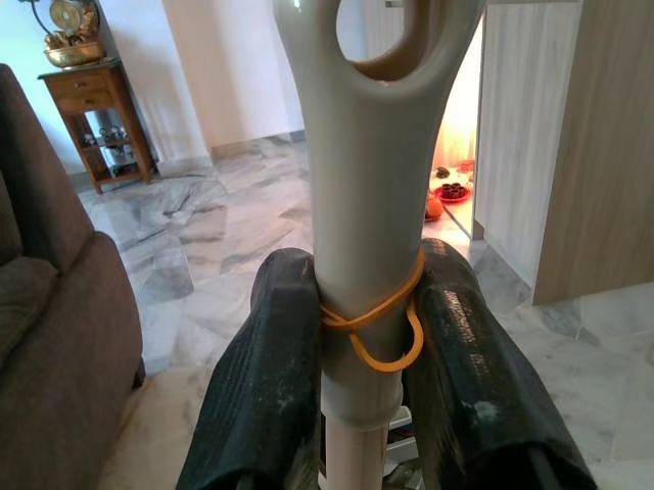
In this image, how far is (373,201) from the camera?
0.07 m

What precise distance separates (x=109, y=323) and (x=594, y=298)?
1245 mm

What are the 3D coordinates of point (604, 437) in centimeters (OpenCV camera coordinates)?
(55.3, 39.4, 83.7)

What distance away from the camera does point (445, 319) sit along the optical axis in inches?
2.67

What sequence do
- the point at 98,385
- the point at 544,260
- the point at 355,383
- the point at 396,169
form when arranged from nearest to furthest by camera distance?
the point at 396,169, the point at 355,383, the point at 98,385, the point at 544,260

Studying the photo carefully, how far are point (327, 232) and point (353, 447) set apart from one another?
0.07m

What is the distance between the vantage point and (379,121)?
0.199 ft

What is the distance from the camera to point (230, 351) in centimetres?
6.3

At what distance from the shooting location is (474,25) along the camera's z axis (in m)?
0.06

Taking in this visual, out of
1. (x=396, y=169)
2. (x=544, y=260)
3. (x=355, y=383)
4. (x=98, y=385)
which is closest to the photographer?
(x=396, y=169)

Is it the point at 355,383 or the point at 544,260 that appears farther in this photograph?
the point at 544,260

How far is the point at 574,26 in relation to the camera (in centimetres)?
84.7

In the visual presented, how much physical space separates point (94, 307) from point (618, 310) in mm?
1285

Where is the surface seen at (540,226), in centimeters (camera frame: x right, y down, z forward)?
(54.7, -4.3, 108.4)

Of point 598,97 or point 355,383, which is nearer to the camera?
point 355,383

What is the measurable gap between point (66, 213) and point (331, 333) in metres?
0.97

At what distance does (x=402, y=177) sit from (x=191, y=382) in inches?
46.15

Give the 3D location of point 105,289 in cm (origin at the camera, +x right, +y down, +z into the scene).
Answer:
(-48.9, 10.2, 90.3)

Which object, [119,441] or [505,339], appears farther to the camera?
[119,441]

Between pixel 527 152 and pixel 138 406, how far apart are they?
120.4 centimetres

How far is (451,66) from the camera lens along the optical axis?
6.2cm

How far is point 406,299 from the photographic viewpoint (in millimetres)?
77

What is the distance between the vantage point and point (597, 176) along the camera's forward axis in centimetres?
97.9
